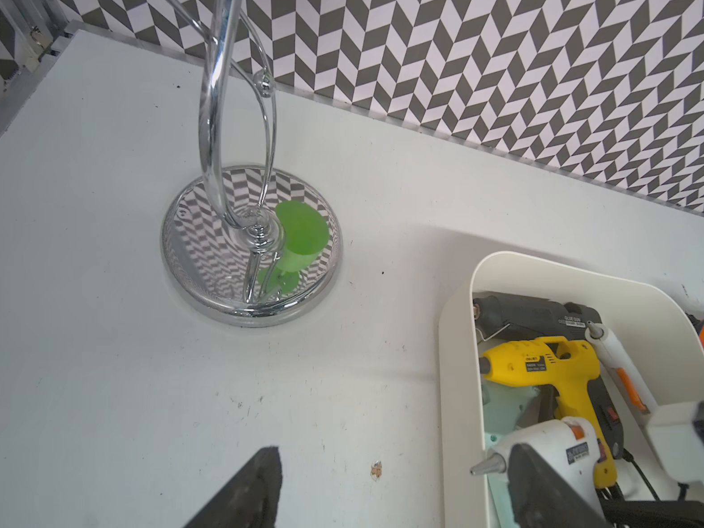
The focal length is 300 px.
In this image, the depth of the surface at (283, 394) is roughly 233 mm.
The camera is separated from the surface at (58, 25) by 350 mm.
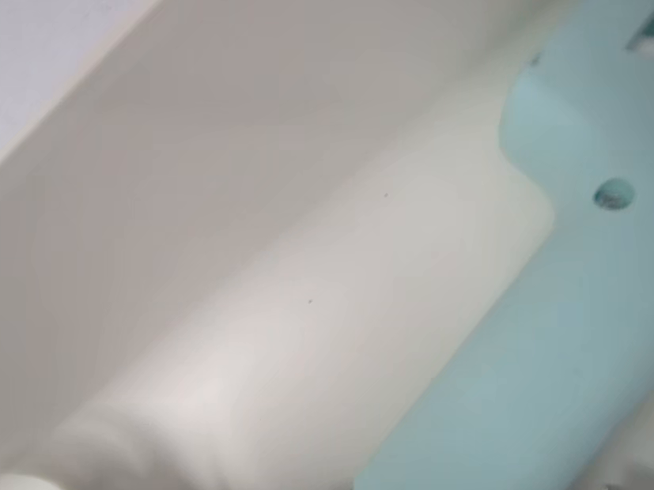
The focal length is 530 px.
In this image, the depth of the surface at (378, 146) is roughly 121 mm.
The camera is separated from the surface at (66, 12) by 171 mm.
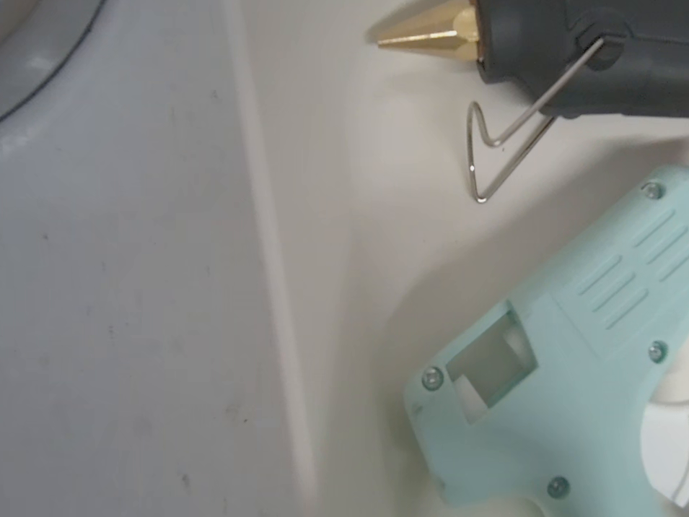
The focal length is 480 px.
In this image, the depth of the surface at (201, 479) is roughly 138 mm.
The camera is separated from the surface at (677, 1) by 109 mm.
